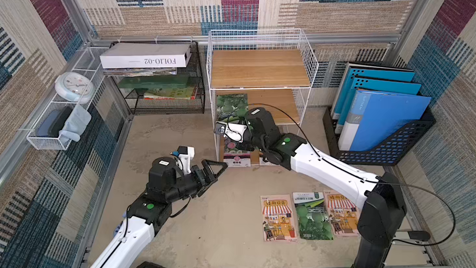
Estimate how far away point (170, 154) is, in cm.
107.7
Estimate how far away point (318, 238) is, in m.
0.844
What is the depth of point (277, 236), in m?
0.850
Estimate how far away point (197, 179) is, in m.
0.672
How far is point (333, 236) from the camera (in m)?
0.852
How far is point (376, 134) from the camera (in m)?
0.941
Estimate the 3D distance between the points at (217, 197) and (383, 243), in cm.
58.5
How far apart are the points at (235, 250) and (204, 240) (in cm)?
11.2
